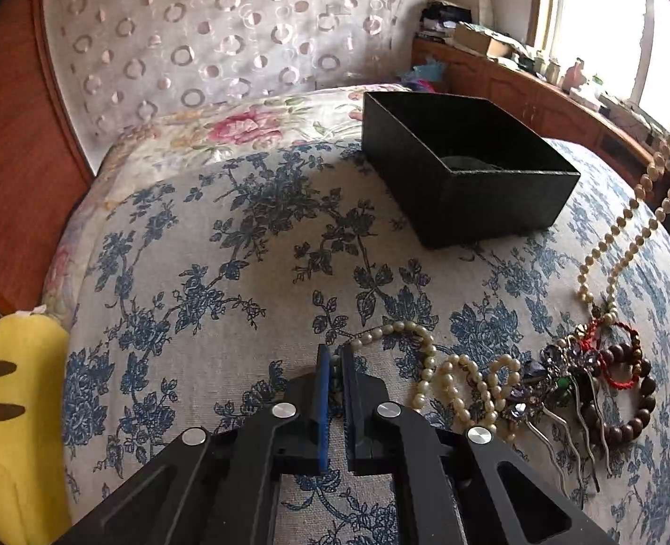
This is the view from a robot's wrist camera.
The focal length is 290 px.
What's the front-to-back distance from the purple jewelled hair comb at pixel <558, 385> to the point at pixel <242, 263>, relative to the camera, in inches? 2.3
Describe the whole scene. A black two-jawed gripper reaches over a pale cloth printed with blue flowers, holding a string of beads. Other jewellery lies to the right, and an open black box sits further back. Behind are a floral bedspread, a wall with a ring pattern, and a cluttered wooden ledge by a bright window.
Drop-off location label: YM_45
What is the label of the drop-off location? The drop-off location is labelled YM_45.
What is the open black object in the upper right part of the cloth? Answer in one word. Box
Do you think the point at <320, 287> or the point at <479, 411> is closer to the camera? point at <479, 411>
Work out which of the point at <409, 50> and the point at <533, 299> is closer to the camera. point at <533, 299>
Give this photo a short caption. Gripper sorting beaded jewellery
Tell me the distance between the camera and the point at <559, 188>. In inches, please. 5.8
